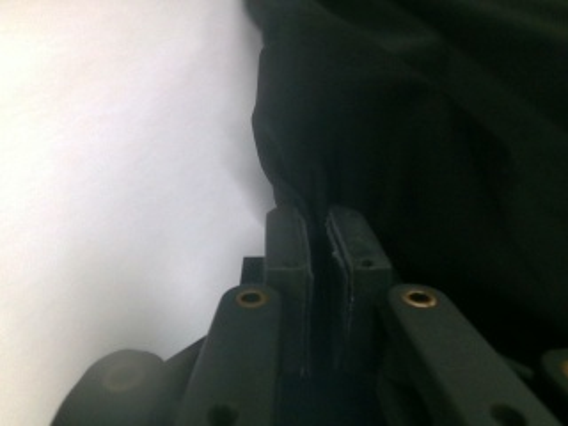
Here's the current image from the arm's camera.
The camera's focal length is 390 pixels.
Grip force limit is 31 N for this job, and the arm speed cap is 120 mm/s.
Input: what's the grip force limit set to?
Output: 31 N
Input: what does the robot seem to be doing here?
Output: It seems to be gripping or handling a piece of dark cloth by its edge.
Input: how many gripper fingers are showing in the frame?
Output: There are two gripper fingers.
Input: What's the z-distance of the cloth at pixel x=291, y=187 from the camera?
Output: 0.115 m.
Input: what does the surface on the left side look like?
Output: plain white surface
